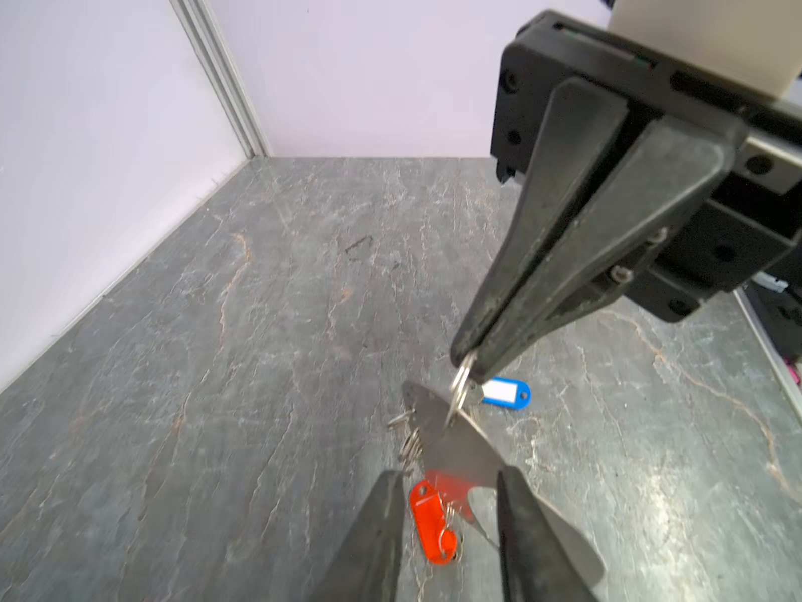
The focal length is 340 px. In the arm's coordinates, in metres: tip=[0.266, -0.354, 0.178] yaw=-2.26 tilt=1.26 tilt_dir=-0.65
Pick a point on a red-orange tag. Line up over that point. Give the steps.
Red-orange tag: at (438, 540)
Where the gripper would land: (470, 586)
Gap right in the picture ≈ -0.019 m
Gap up in the picture ≈ 0.021 m
Picture right, in the arm's axes = (cos(yaw), sin(yaw)) = (cos(-2.26), sin(-2.26)) = (-0.636, -0.772)
Picture up, in the arm's axes = (-sin(yaw), cos(yaw)) = (0.772, -0.636)
Move = gap right * picture right + gap up * picture up = -0.019 * (-0.636, -0.772) + 0.021 * (0.772, -0.636) = (0.028, 0.001) m
Target = tip + move = (0.266, -0.354) + (0.028, 0.001) = (0.294, -0.353) m
Distance to move = sqrt(0.028^2 + 0.001^2) = 0.028 m
Lined up before the move (within 0.02 m)? 0.028 >= 0.02, so no
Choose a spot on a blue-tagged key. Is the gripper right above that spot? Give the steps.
Blue-tagged key: at (509, 394)
Where the gripper would land: (470, 586)
Gap right in the picture ≈ 0.040 m
Gap up in the picture ≈ 0.115 m
Picture right, in the arm's axes = (cos(yaw), sin(yaw)) = (cos(-2.26), sin(-2.26)) = (-0.636, -0.772)
Picture up, in the arm's axes = (-sin(yaw), cos(yaw)) = (0.772, -0.636)
Move = gap right * picture right + gap up * picture up = 0.040 * (-0.636, -0.772) + 0.115 * (0.772, -0.636) = (0.063, -0.104) m
Target = tip + move = (0.266, -0.354) + (0.063, -0.104) = (0.329, -0.458) m
Distance to move = sqrt(0.063^2 + (-0.104)^2) = 0.122 m
Lined up (within 0.02 m)? 0.122 >= 0.02, so no
